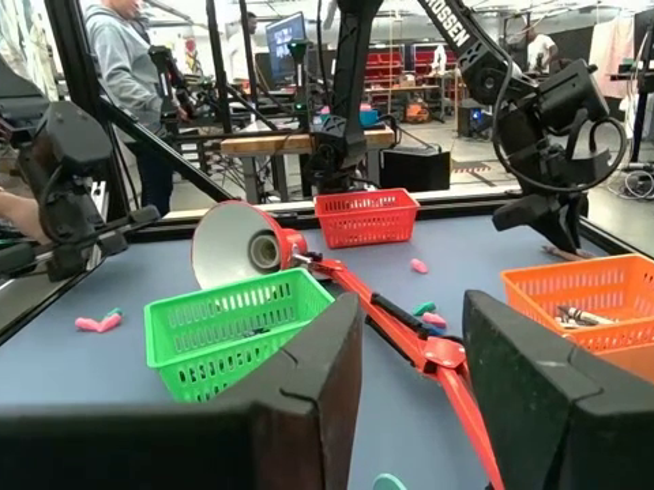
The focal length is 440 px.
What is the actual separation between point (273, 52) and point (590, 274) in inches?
132.83

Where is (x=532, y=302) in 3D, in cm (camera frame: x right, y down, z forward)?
(16.7, 4.7, 34.7)

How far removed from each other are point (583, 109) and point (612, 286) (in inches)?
8.34

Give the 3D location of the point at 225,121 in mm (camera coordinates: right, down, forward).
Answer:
(-492, -605, 2231)

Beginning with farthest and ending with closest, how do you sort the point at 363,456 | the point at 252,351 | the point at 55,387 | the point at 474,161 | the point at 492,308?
1. the point at 474,161
2. the point at 55,387
3. the point at 252,351
4. the point at 363,456
5. the point at 492,308

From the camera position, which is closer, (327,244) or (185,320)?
(185,320)

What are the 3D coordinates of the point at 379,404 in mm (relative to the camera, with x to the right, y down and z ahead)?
(41, 124, 340)

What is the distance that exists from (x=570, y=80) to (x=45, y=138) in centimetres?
59.2

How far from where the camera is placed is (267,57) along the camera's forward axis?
3.479 m

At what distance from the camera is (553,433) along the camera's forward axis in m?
0.062

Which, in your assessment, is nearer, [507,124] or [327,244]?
[507,124]

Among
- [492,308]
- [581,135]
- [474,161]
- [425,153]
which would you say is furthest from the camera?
[474,161]

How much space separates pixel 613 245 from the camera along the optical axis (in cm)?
55.5

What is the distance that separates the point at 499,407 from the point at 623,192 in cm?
440.1

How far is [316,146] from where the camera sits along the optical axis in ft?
2.395

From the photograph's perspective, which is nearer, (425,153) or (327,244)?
(327,244)

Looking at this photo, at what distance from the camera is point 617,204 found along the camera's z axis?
3502mm

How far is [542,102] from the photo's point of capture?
0.513 m

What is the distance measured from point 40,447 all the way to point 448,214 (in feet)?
2.501

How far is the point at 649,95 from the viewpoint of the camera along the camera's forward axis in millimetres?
3542

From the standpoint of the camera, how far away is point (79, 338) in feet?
1.589

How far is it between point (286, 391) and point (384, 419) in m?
0.288

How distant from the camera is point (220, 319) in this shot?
438mm
